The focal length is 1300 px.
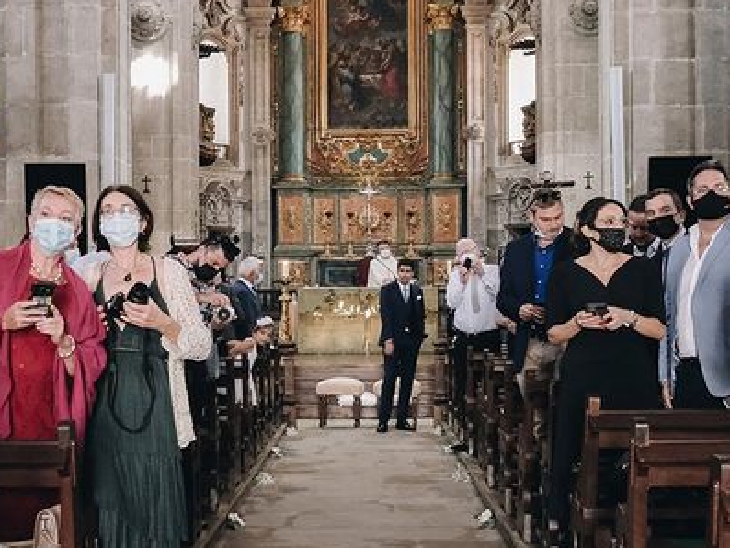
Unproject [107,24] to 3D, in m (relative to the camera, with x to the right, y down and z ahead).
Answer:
(-2.60, -2.51, 13.12)

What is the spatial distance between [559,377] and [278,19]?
21.7 metres

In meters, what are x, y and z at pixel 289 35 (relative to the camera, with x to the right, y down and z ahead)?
(-1.55, -4.90, 26.76)

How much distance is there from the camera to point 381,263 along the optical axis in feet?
64.8

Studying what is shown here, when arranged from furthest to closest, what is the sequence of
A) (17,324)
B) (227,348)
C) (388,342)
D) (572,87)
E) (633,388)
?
1. (572,87)
2. (388,342)
3. (227,348)
4. (633,388)
5. (17,324)

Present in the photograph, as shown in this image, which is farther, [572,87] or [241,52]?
[241,52]

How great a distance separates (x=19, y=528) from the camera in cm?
423

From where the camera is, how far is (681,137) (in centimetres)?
1252

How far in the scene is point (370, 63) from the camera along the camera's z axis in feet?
89.1

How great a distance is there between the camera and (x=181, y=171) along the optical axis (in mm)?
16814

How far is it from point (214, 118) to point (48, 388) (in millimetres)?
21591

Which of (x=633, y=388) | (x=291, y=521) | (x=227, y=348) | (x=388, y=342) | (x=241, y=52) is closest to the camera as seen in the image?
(x=633, y=388)

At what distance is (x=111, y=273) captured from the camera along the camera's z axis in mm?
4703

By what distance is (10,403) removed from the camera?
4.45m

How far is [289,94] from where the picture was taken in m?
26.7

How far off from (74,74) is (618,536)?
9.67 metres

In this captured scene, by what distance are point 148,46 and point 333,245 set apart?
10293mm

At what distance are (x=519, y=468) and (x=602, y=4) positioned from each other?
22.8ft

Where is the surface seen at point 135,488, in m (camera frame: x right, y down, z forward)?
(-0.79, 0.73, 4.48)

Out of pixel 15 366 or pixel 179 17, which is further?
pixel 179 17

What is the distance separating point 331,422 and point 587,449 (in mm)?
9161

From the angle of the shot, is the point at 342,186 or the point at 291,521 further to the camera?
the point at 342,186

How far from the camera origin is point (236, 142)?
85.7 feet
